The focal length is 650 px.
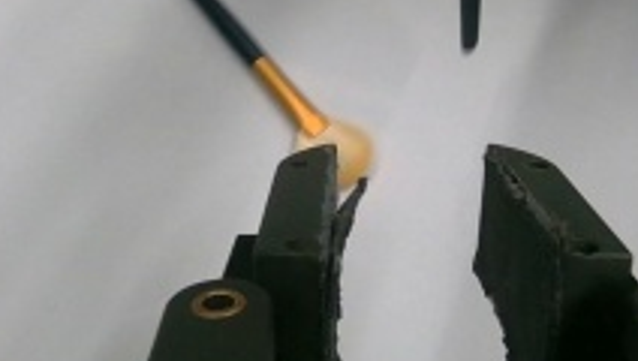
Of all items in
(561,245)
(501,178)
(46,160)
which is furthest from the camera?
(46,160)

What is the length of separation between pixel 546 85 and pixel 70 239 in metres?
0.17

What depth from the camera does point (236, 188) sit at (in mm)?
206

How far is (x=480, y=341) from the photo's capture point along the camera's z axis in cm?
18.8

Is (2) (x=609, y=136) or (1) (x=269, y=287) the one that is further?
(2) (x=609, y=136)

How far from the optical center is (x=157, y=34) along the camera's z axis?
23.4 centimetres

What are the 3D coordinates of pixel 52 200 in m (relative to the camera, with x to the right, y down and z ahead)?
(-0.079, 0.006, 0.199)

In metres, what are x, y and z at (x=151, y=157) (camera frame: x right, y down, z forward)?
(-0.053, -0.007, 0.209)

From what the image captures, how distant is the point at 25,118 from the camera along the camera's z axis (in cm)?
21.3

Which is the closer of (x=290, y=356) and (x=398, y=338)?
(x=290, y=356)

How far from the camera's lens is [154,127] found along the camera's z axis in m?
0.21

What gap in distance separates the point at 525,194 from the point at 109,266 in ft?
0.45

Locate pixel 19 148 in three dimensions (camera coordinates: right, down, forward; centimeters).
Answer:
(-9.3, -1.0, 20.7)

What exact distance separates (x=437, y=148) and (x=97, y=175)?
0.361 feet

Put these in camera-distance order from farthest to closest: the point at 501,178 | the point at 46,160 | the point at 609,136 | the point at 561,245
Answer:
the point at 609,136, the point at 46,160, the point at 501,178, the point at 561,245

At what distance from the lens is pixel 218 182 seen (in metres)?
0.21

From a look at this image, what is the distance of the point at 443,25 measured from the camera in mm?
248

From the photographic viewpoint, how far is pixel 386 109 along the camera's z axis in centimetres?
22.6

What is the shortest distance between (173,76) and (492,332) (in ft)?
0.44

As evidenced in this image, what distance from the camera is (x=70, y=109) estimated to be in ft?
0.71

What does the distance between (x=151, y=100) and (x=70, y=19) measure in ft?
0.15

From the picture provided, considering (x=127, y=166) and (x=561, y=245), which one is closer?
(x=561, y=245)
